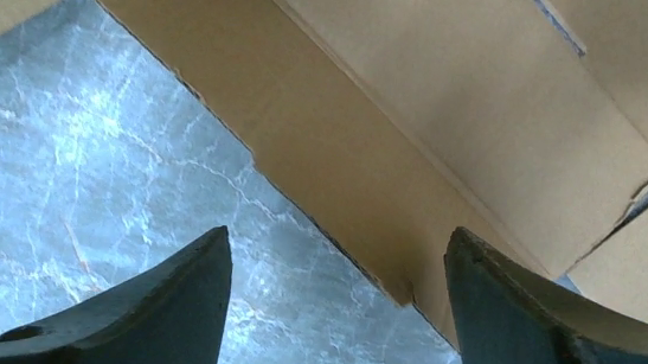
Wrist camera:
For the fingers to line up with the box at pixel (525, 65), the hand should shift 0.066m right.
For the fingertips to be even with the box at pixel (525, 65), the arm must advance 0.063m.
